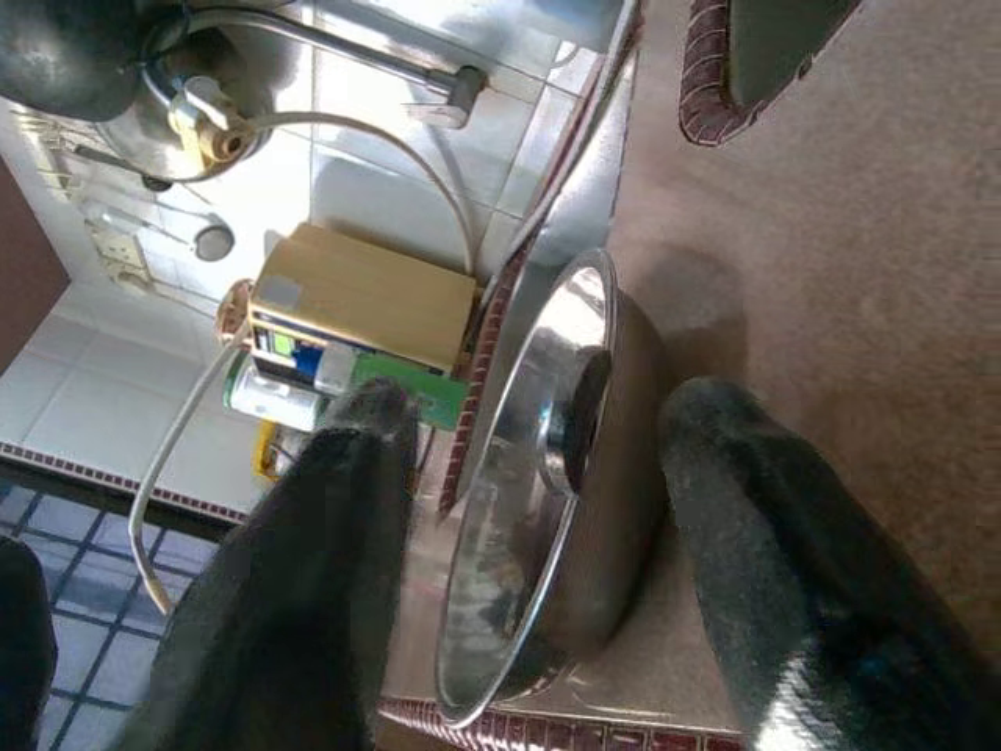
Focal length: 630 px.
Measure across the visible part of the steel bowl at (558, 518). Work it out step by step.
True size: about 9.7 cm
Opposite edges: (488, 702), (638, 309)
Size in the image = sqrt((638 - 488)^2 + (702 - 309)^2) = 421 px
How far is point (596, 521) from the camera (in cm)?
13.0
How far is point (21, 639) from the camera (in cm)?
14.2
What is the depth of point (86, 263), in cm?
108.6
